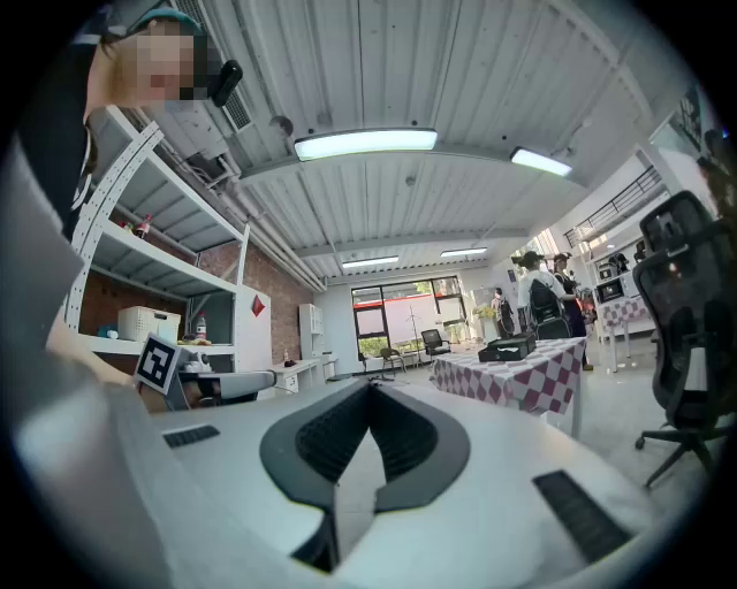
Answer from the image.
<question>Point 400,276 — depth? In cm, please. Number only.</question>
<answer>519</answer>
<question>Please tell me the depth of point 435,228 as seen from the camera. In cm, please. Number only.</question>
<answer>335</answer>
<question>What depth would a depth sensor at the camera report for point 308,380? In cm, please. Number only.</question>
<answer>252</answer>
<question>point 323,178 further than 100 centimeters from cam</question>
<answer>yes</answer>
